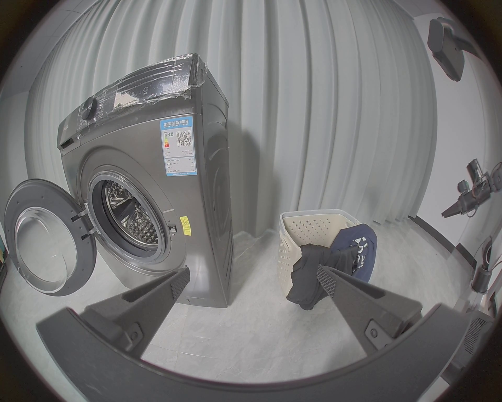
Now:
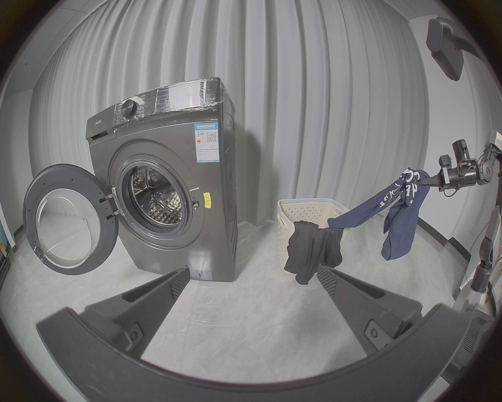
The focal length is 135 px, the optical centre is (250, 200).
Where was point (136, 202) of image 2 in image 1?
[113, 218]
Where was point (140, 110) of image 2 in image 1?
[100, 109]
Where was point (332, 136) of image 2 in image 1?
[340, 137]
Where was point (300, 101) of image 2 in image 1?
[305, 95]
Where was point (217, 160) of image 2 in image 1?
[194, 172]
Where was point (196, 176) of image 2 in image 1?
[168, 194]
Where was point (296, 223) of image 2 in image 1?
[302, 247]
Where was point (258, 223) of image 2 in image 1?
[257, 234]
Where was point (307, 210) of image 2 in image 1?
[313, 222]
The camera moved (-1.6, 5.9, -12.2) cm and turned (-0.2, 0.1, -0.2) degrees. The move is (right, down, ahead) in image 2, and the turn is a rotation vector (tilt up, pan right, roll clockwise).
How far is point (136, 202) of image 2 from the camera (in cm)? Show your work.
In image 1: (113, 218)
Lens distortion: too large to triangulate
Estimated depth ≈ 51.0 cm
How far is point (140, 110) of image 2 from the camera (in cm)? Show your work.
In image 1: (100, 109)
Lens distortion: too large to triangulate
Estimated depth ≈ 28.7 cm
